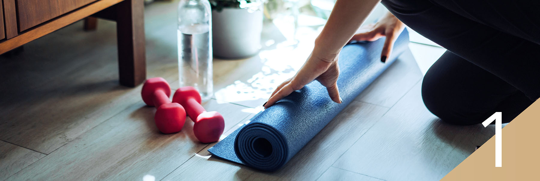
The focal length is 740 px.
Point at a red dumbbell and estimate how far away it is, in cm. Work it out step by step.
Position in the image: (200, 116)
Opposite edges: (180, 88), (218, 140)
Size in pixels = sqrt((218 - 180)^2 + (140 - 88)^2) = 64 px
Actual size: about 14.5 cm
Depth = focal length * actual size / size in pixels = 740 * 14.5 / 64 = 167.7 cm
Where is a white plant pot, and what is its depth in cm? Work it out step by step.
Position in the image: (236, 32)
Opposite edges: (214, 54), (260, 10)
Size in pixels = sqrt((260 - 214)^2 + (54 - 10)^2) = 64 px
Actual size: about 18.9 cm
Depth = focal length * actual size / size in pixels = 740 * 18.9 / 64 = 218.5 cm
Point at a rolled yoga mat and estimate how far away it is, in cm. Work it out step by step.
Position in the image: (305, 110)
Opposite edges: (230, 160), (407, 35)
Size in pixels = sqrt((407 - 230)^2 + (160 - 35)^2) = 217 px
Actual size: about 46.6 cm
Depth = focal length * actual size / size in pixels = 740 * 46.6 / 217 = 158.9 cm
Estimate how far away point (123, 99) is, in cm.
189.2
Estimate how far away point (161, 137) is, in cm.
168.3
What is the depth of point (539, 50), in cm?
145.5
